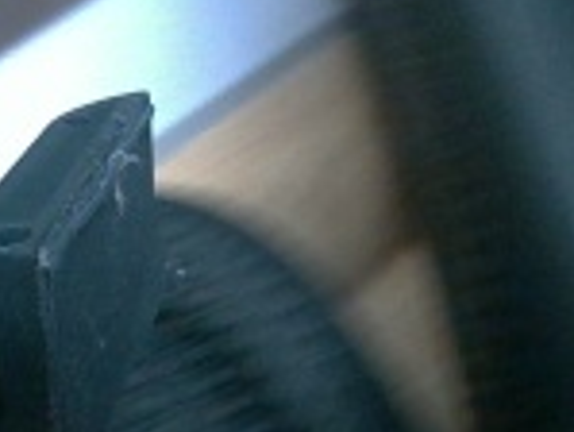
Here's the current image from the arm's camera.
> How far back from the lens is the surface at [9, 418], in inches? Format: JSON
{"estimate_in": 3.0}
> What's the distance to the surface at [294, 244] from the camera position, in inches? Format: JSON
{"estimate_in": 9.4}
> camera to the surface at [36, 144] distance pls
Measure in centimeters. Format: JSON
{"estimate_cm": 9.0}
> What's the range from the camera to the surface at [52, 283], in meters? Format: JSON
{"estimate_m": 0.071}
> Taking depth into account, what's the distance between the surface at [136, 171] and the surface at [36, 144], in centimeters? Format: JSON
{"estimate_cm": 1.1}
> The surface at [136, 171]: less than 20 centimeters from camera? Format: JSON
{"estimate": true}
